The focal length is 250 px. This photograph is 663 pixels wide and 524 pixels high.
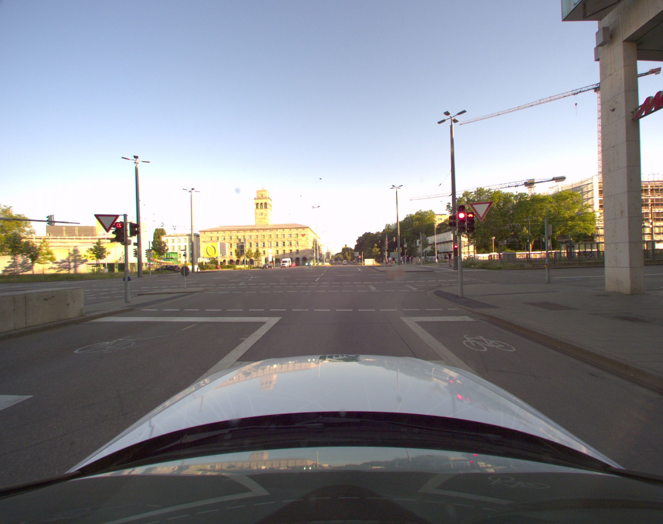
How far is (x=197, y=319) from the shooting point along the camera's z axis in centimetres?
661

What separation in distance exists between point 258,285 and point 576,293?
612 inches

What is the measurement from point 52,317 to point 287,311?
557cm

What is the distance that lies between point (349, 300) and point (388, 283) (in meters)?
6.75

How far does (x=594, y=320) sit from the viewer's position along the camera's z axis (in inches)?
225

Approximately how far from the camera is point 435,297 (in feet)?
33.1

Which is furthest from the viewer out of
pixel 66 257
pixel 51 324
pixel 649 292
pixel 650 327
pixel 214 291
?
pixel 66 257

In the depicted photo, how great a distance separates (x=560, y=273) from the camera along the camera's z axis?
18.5 metres

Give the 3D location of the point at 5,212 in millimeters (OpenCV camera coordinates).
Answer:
(-97972, -14055, 73515)

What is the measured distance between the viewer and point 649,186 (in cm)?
7001

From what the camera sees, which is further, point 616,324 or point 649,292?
point 649,292

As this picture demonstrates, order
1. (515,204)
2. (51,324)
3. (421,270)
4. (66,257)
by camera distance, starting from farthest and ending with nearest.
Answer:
1. (515,204)
2. (66,257)
3. (421,270)
4. (51,324)

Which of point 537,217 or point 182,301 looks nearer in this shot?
point 182,301

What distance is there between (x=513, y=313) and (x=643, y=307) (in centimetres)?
414

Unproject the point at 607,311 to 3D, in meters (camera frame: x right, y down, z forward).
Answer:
(7.38, 1.36, 6.75)

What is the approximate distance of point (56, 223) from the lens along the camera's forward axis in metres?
21.2

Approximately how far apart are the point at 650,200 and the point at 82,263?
151 m

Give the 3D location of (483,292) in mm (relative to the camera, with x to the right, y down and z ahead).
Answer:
(6360, 1364, 10702)

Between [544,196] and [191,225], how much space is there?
84.2 m

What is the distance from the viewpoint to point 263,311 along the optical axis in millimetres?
7512

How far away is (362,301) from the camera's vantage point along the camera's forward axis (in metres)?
9.24

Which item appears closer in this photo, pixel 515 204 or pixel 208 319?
pixel 208 319

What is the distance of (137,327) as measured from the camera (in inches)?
230
